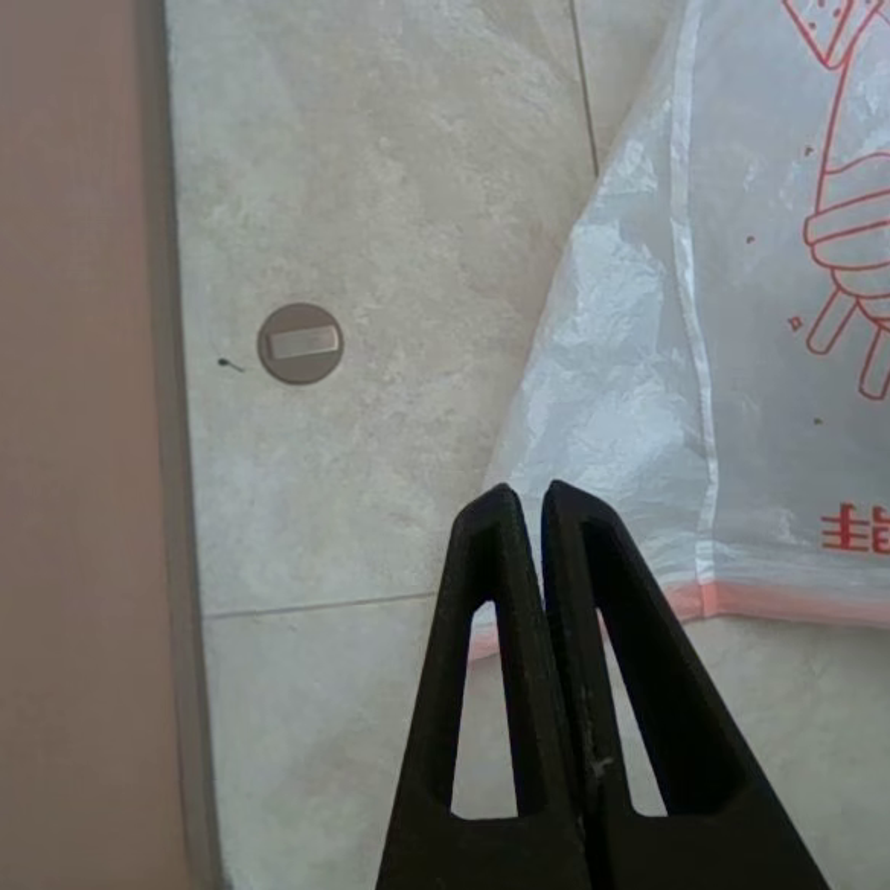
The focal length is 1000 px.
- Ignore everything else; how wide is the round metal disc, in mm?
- 58 millimetres
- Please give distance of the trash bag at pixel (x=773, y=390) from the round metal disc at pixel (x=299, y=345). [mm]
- 321 millimetres
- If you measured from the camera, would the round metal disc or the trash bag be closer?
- The trash bag
